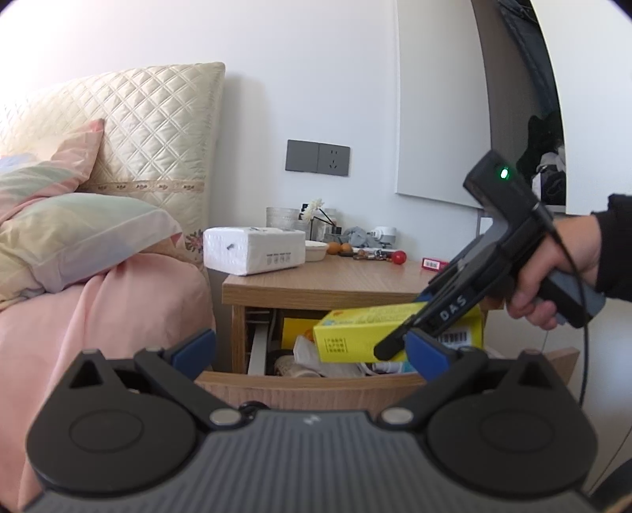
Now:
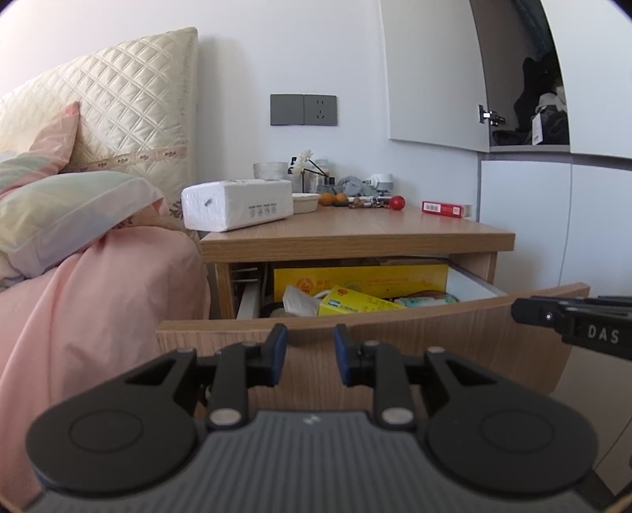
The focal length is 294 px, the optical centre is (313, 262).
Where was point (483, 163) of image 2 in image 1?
[482, 219]
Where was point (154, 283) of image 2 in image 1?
[169, 314]
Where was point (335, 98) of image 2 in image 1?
[348, 149]
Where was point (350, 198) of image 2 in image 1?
[355, 249]
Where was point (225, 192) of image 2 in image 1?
[248, 240]
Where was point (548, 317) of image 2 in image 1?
moved
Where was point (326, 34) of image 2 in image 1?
[345, 84]
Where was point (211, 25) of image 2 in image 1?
[238, 63]
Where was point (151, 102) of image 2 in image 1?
[175, 132]
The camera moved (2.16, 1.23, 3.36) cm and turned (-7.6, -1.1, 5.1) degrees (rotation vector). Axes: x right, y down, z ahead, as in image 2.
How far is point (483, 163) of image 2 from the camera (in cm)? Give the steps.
In image 1: (482, 219)
Lens distortion: too large to triangulate
Estimated depth: about 75.9 cm
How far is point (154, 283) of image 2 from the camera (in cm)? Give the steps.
In image 1: (169, 314)
Lens distortion: too large to triangulate
Estimated depth: about 33.1 cm
